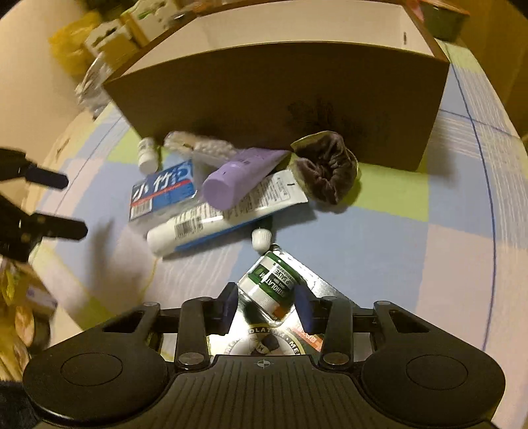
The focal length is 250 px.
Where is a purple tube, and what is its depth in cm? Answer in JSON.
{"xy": [231, 182], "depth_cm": 16.4}
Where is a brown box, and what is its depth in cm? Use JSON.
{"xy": [272, 73], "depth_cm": 15.9}
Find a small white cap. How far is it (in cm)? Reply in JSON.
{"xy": [261, 237], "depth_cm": 18.9}
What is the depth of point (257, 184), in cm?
20.1
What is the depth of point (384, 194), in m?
0.20
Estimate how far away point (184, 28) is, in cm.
29.1
